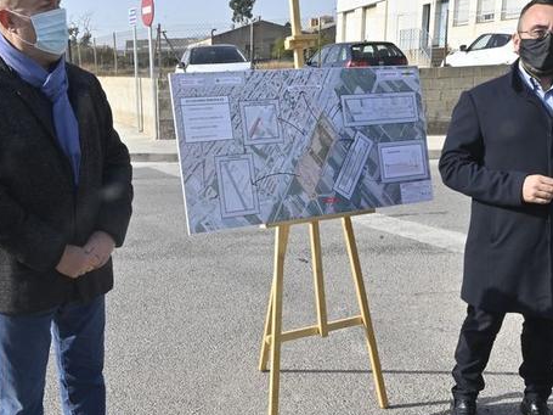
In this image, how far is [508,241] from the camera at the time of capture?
3146mm

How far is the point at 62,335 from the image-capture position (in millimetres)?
2502

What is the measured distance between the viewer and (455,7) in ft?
106

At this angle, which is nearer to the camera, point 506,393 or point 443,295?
point 506,393

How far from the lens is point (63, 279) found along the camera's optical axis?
2.30 meters

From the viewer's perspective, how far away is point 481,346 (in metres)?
3.29

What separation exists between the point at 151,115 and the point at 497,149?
12.4 metres

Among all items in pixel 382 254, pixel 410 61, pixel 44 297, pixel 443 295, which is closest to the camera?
pixel 44 297

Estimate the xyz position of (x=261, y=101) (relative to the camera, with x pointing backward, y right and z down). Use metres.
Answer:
(-3.10, -0.08, -0.51)

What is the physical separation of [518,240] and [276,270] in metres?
1.12

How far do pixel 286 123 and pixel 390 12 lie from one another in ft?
123

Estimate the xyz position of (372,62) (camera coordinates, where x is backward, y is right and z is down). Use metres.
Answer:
(-16.92, 2.40, -3.72)

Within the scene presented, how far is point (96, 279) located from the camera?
245 cm

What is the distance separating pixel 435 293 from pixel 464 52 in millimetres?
16315

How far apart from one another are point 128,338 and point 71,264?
2.08 metres

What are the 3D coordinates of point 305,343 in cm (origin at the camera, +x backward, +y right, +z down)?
(-423, 18, 90)

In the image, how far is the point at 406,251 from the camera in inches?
250

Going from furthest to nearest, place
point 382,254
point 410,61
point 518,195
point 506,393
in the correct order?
1. point 410,61
2. point 382,254
3. point 506,393
4. point 518,195

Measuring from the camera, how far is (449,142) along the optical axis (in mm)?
3283

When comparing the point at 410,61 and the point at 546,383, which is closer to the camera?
the point at 546,383

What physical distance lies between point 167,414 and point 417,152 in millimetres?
1929

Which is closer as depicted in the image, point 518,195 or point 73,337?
point 73,337

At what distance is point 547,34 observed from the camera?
305 centimetres
